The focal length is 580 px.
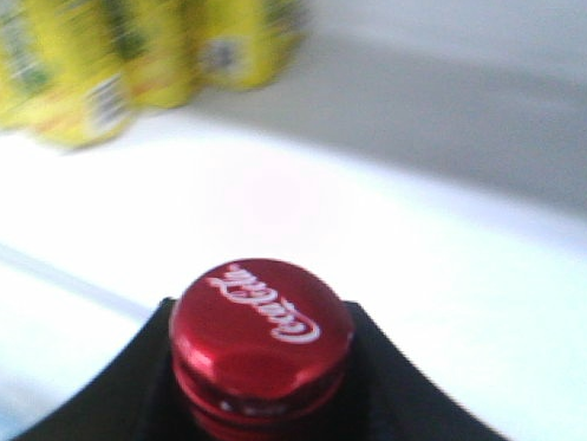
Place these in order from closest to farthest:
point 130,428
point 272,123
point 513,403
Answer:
point 130,428 → point 513,403 → point 272,123

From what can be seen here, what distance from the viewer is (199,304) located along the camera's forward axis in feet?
0.307

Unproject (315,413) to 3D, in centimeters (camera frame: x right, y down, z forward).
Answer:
(0.3, 2.6, 8.0)

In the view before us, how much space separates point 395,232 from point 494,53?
238 mm

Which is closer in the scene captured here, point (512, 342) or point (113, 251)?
point (512, 342)

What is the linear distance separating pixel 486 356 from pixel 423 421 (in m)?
0.213

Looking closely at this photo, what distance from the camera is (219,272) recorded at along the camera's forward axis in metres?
0.103

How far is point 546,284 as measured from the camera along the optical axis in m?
0.308

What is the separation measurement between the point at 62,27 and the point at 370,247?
0.217 meters

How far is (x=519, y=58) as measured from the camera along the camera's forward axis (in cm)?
48.2

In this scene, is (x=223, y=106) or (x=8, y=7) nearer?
(x=8, y=7)

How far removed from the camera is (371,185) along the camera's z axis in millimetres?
367

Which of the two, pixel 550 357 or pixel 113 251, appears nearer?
pixel 550 357

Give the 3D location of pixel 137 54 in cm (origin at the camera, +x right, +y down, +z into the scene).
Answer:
(-10.5, -11.1, 38.3)

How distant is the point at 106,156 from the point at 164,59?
0.264 ft

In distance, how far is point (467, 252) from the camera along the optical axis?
1.059 feet

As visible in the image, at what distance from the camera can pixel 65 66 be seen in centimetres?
34.4

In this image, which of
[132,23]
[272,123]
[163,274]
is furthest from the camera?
[272,123]

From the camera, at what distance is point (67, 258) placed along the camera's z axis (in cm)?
31.6

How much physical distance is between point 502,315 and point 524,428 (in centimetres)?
5.7

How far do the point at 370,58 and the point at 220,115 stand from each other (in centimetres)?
15.8

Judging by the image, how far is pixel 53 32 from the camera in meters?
0.328

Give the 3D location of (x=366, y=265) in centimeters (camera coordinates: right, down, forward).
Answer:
(3.9, 2.4, 31.4)
